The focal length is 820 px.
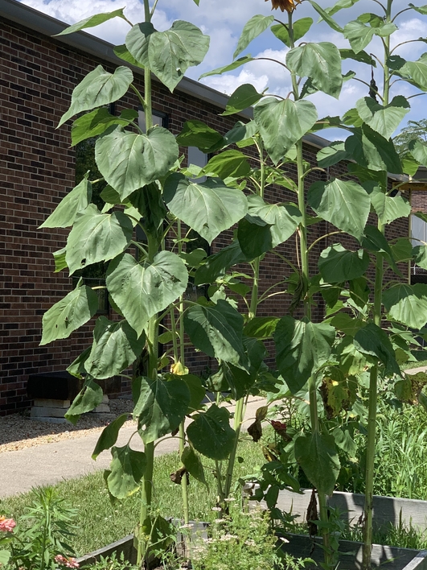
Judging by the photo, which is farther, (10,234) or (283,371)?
(10,234)

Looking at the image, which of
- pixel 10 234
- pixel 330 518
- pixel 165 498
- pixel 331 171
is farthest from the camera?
pixel 331 171

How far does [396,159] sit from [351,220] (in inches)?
14.2

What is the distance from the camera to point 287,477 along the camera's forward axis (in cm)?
340

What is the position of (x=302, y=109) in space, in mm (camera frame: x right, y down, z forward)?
(306, -603, 2791)

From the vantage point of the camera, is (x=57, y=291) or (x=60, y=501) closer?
(x=60, y=501)

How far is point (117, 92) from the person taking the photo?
2.65 metres

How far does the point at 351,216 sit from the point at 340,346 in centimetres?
90

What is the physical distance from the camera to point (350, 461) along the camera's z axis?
473cm

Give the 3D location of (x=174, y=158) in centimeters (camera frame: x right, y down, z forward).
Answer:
(-12, -39, 252)

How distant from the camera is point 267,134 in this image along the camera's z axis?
9.01 ft

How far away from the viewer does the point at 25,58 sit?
30.3 feet

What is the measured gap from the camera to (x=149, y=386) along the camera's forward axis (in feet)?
8.79

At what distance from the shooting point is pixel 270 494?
3460 mm

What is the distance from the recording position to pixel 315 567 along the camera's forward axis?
11.7ft

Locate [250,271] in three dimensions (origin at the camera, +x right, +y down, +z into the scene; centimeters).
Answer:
(54, -20, 1212)

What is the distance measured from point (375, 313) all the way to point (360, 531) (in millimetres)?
1394

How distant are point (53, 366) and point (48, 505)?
7398mm

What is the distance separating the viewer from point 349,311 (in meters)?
13.4

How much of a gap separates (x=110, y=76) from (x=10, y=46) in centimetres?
684

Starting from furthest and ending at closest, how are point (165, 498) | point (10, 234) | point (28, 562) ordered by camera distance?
point (10, 234)
point (165, 498)
point (28, 562)

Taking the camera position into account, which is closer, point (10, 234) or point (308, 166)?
point (308, 166)

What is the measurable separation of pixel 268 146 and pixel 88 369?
0.93 metres
